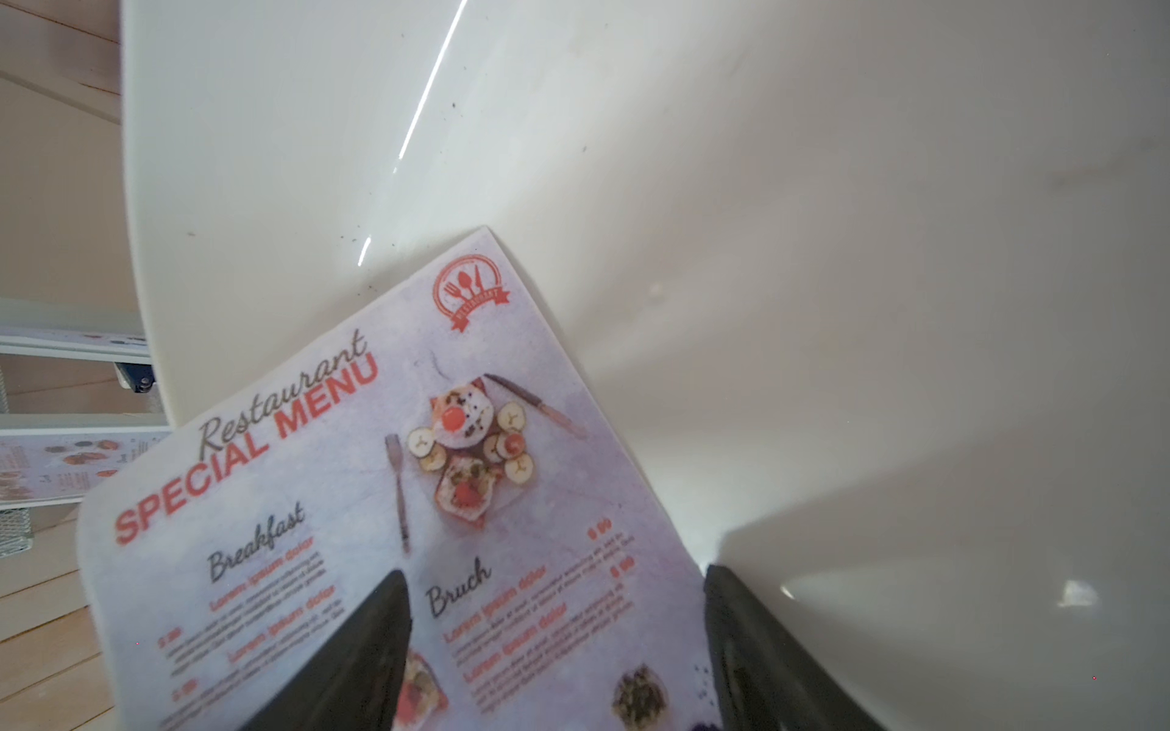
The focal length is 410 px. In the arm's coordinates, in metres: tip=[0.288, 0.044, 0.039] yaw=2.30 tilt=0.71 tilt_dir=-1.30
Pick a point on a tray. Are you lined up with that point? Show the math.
Tray: at (822, 253)
Going straight down, the gripper lands at: (568, 589)
Offset right in the image ≈ 0.042 m
Offset up in the image ≈ 0.071 m
Image right, in the arm's axes = (cos(yaw), sin(yaw)) = (cos(2.30), sin(2.30)) = (-0.666, 0.746)
Image up, in the arm's axes = (-sin(yaw), cos(yaw)) = (-0.746, -0.666)
Move = offset right × image right + offset up × image up = 0.042 × (-0.666, 0.746) + 0.071 × (-0.746, -0.666) = (-0.081, -0.016) m
Target = tip + move = (0.288, 0.044) + (-0.081, -0.016) = (0.207, 0.028) m
Distance to move = √((-0.081)² + (-0.016)²) = 0.083 m
Lined up (within 0.02 m)? 0.083 ≥ 0.02, so no
